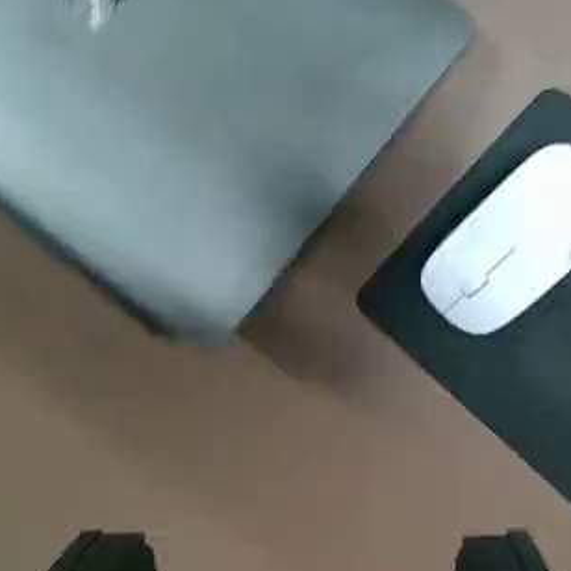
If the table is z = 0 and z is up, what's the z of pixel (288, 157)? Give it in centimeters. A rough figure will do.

6

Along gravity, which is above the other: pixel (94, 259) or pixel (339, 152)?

pixel (94, 259)

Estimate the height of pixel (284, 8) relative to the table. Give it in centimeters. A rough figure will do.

4

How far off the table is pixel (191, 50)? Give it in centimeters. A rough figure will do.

5

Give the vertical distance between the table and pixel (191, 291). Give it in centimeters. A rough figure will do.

9

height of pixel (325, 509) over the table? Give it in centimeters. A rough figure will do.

0

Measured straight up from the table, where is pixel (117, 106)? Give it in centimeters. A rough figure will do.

7

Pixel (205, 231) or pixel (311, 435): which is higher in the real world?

pixel (205, 231)

